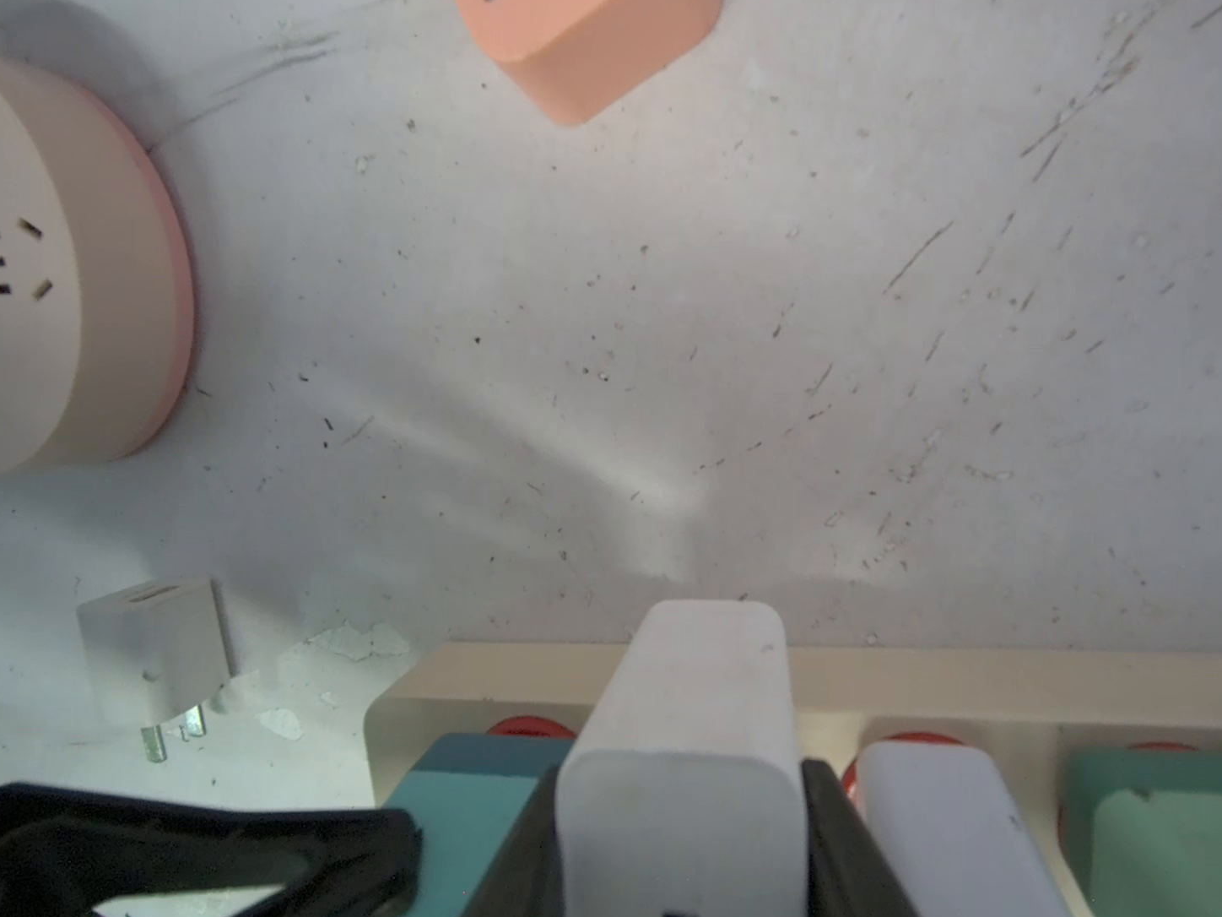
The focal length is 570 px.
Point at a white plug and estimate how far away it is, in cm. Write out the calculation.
Position in the image: (683, 822)
Edges: (556, 795), (802, 795)
Apparent size = 802 - 556 = 246 px
Actual size ≈ 3.1 cm
Depth = focal length * actual size / apparent size = 570 * 3.1 / 246 = 7.2 cm
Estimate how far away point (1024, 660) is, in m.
0.133
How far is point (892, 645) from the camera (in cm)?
14.1
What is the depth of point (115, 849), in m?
0.099
